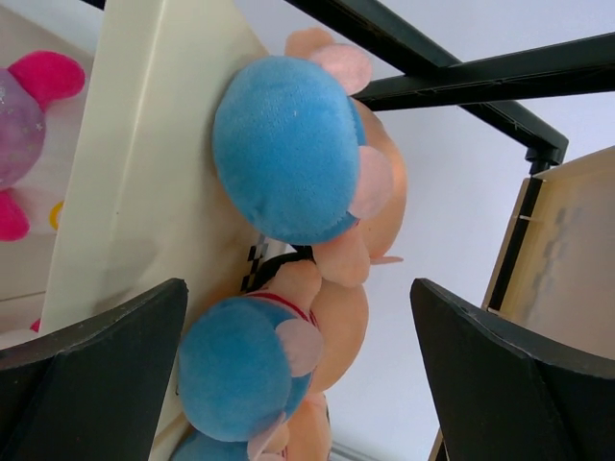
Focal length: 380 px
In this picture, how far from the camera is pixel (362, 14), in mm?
That's 172 millimetres.
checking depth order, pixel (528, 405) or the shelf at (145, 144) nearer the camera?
pixel (528, 405)
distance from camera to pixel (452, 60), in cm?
Pixel (452, 60) sits about 20.0 centimetres away.
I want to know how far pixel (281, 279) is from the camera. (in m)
Maybe 0.233 metres.
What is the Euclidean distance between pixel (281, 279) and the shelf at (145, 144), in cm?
Around 12.2 centimetres, point to point.
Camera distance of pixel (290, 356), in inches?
7.7 inches.
